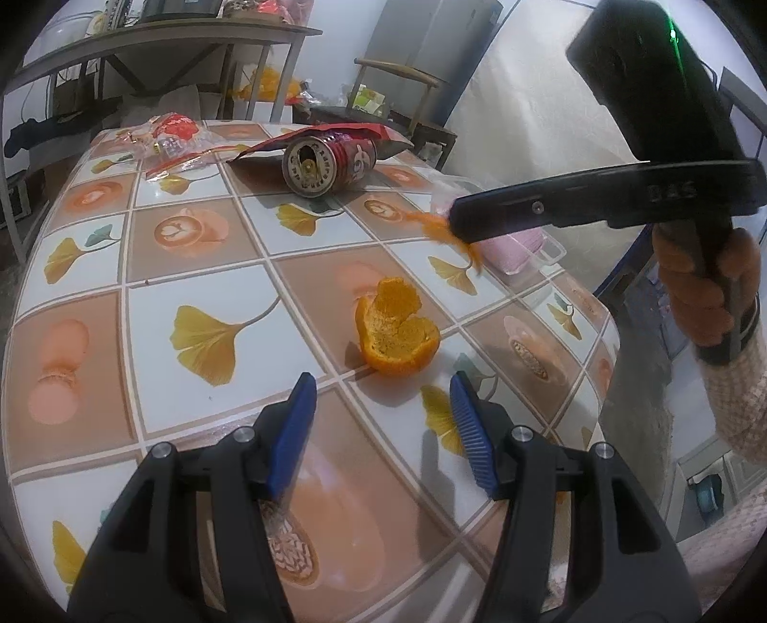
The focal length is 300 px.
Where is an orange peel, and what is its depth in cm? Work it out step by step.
Location: (398, 342)
Endpoints: (375, 297), (417, 372)
Size in the image = √((417 - 375)² + (372 - 297)²) = 86 px
Real size ≈ 4.4 cm
Distance = focal length · real size / size in the image = 300 · 4.4 / 86 = 15.3 cm
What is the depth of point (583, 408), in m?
0.190
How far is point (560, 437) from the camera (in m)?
0.159
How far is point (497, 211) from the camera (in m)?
0.113
